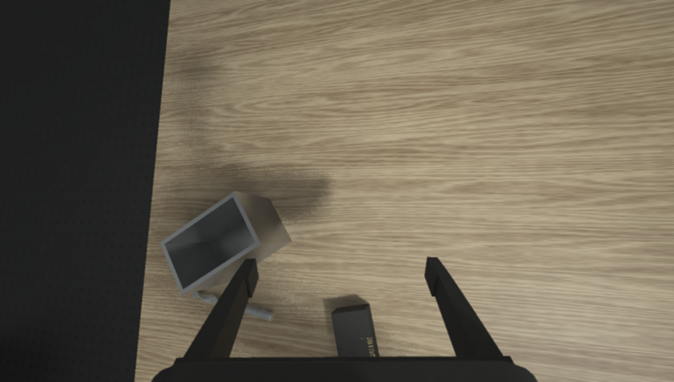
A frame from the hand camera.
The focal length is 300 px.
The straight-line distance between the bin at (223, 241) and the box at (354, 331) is 20.4 cm.
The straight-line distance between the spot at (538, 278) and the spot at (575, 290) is 3.3 cm.
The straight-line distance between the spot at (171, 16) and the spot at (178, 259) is 38.7 cm.
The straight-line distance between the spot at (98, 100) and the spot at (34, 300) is 116.3 cm.
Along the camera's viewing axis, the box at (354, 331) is 31.9 cm out.
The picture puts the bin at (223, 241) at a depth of 39.9 cm.
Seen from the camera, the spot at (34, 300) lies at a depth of 166.5 cm.
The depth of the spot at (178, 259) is 33.7 cm.
